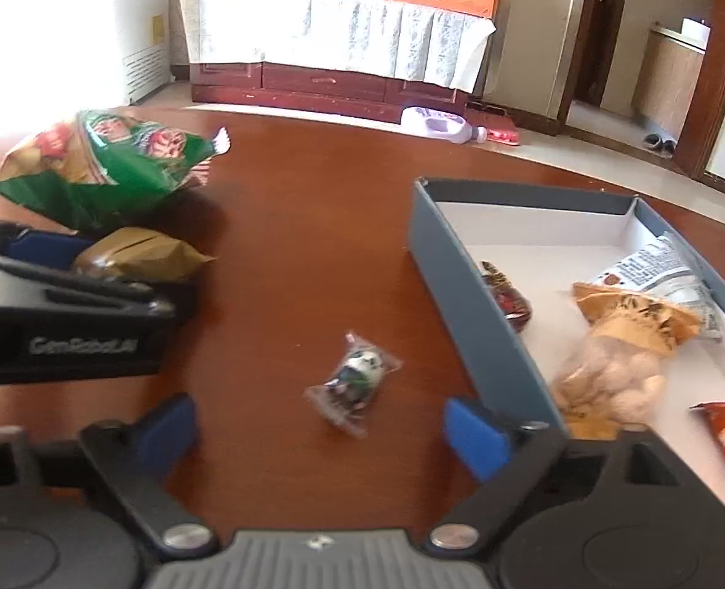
**Question:** Depth reading at the nut bag at (616, 359)?
**Answer:** 161mm

**Question:** What distance is there between the nut bag at (616, 359) and the point at (533, 389)?
**Answer:** 53mm

**Question:** Depth estimate for the point at (652, 327), please.
**Answer:** 160mm

**Question:** What is the depth value of the tan packet at (136, 254)?
**Answer:** 178mm

**Question:** How far does the camera sit from the grey box at (463, 285)?
**Answer:** 186mm

